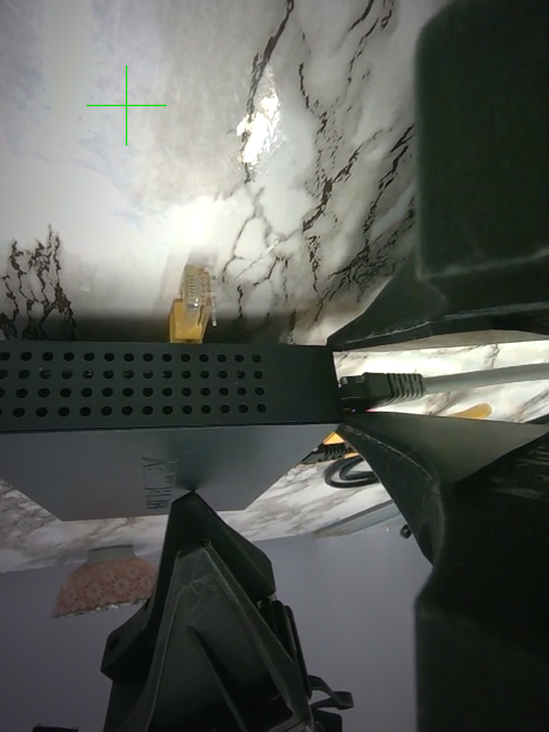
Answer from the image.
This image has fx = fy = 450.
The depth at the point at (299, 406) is 12.8 cm.
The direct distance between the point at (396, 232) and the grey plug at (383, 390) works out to 4.9 cm.
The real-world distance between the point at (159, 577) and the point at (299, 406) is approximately 13.6 cm.
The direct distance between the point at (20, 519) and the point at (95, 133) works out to 31.6 cm.
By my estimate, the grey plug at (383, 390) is 14.3 cm from the camera.
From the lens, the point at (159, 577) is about 21.1 cm away.
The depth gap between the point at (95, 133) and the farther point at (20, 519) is 23.3 cm.
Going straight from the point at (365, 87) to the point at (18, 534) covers 40.1 cm.
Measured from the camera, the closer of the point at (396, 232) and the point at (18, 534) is the point at (396, 232).
